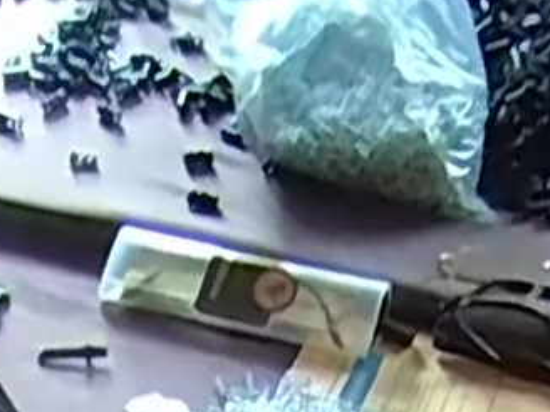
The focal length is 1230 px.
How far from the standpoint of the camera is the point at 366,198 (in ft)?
2.419

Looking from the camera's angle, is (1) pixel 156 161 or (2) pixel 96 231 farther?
(1) pixel 156 161

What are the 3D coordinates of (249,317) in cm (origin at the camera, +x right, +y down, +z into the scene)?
(-1.4, 6.0, 65.6)

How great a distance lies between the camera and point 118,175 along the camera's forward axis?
773mm

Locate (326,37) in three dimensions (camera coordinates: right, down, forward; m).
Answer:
(0.033, -0.109, 0.791)

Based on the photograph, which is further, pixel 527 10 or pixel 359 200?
pixel 527 10

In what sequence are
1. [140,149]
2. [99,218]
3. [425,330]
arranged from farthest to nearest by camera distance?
1. [140,149]
2. [99,218]
3. [425,330]

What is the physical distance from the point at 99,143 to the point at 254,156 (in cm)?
10.5

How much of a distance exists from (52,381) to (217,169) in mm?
207

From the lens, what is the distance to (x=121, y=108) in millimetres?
849

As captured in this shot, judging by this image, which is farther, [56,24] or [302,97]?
[56,24]

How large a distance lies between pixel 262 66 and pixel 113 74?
0.160 m

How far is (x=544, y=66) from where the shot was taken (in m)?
0.833

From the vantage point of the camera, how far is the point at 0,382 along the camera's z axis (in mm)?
620

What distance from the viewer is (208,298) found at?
2.178ft

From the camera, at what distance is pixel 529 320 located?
639 mm

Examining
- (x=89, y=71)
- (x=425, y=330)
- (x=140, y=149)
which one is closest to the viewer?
(x=425, y=330)

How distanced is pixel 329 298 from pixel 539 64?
28.1 centimetres

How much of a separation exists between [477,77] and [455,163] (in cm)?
9.1

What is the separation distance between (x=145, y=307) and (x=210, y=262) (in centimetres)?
4.4

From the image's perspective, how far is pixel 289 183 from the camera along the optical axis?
763 millimetres

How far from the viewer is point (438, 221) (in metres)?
0.726

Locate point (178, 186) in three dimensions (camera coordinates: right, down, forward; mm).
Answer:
(-60, -12, 759)
